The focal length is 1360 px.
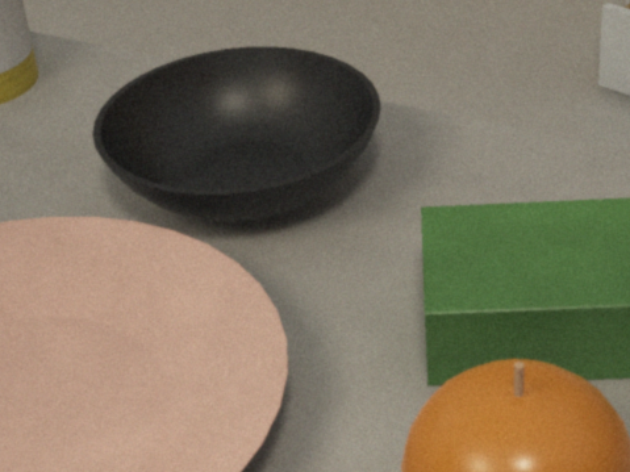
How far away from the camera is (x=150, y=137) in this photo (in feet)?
1.869

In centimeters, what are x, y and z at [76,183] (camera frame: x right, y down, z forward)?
(-9.9, -2.2, 57.2)

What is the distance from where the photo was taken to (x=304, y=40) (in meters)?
2.104

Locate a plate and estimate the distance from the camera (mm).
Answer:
(32, 408), 452 mm

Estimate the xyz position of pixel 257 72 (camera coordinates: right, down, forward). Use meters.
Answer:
(-0.025, -0.070, 0.588)

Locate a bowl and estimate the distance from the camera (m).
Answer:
(238, 130), 0.585 m

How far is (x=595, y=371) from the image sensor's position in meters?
0.443

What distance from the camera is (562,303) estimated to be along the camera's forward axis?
16.92 inches

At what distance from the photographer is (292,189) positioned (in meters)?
0.503

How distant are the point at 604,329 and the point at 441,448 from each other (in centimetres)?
10.2

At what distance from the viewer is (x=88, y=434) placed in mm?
439

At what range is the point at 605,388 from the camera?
1.449 feet

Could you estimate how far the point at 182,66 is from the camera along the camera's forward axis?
583 mm
